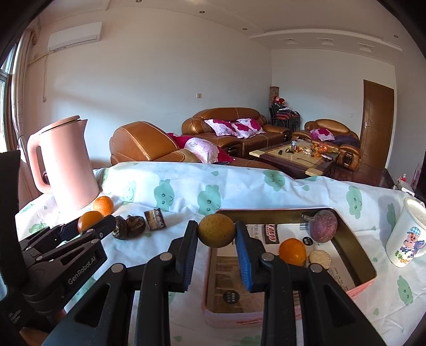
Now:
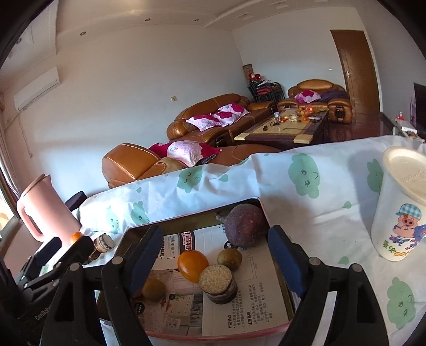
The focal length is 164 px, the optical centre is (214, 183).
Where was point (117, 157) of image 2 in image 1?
[135, 133]
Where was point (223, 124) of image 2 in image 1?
[238, 136]
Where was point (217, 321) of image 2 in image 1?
hidden
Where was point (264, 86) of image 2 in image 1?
[285, 111]
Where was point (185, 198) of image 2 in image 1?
[271, 195]
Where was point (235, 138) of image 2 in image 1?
[250, 153]
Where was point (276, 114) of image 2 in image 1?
[293, 142]
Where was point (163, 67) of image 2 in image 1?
[199, 62]
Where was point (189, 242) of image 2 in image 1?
[272, 234]
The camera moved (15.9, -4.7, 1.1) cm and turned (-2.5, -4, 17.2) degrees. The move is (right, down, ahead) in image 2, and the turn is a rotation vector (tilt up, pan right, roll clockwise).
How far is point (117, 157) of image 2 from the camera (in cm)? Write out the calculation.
Match in image 1: (135, 133)
Lens distortion: too large to triangulate
Depth ≈ 115.8 cm
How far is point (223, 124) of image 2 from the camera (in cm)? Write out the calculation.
Match in image 1: (238, 136)
Lens distortion: small
Corrected for the turn = (238, 136) rotated by (2.5, 4, -17.2) degrees = (234, 121)
Parallax in x = 234 − 223 = 11 px
Pixels from centre = 234 − 214 = 20 px
Depth = (focal length × move right − pixels from centre × move ahead) ÷ parallax = (164 × 15.9 − 20 × 1.1) ÷ 11 = (2607.6 − 22) ÷ 11 = 2585.6 ÷ 11 = 235.1 cm
